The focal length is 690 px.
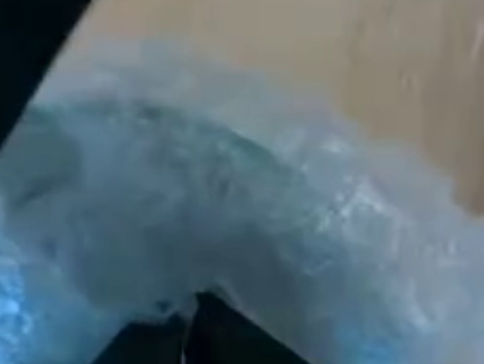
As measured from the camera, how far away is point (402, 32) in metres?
0.210

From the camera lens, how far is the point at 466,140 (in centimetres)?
21.8

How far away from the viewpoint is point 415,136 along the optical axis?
0.213m

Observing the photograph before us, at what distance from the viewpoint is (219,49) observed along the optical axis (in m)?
0.193

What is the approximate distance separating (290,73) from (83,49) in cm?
5.8

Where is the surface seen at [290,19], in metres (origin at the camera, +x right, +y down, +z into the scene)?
(0.012, -0.045, 0.199)

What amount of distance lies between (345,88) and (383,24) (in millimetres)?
21

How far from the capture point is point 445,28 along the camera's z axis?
0.214 meters

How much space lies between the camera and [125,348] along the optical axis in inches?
3.20

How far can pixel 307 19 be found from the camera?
0.658ft

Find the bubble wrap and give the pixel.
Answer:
(189,282)

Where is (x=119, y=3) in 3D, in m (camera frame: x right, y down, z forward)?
(-0.033, -0.048, 0.184)

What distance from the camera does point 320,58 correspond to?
20.2 centimetres
